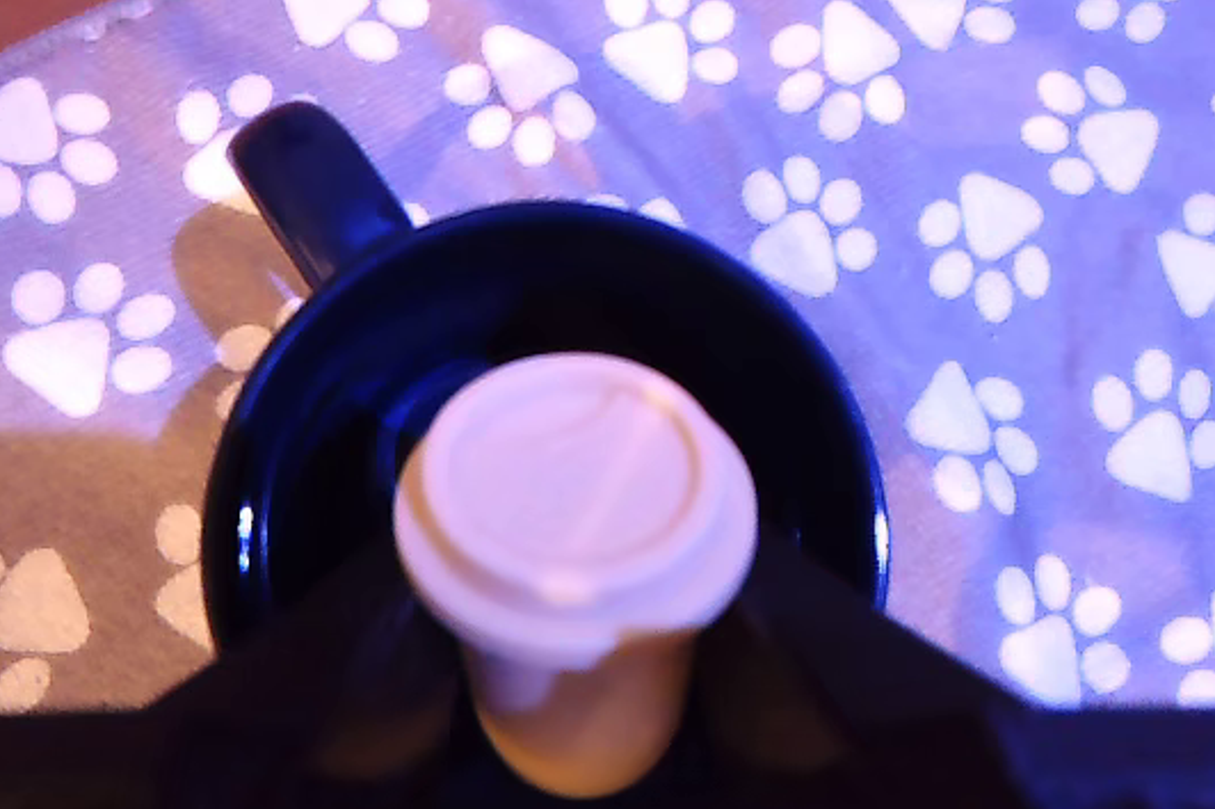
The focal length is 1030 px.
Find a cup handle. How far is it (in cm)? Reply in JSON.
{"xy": [327, 204], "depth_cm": 14.1}
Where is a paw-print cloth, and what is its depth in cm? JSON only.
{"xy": [875, 7], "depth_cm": 25.0}
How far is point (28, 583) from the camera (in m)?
0.203
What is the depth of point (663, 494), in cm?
10.0
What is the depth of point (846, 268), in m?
0.233
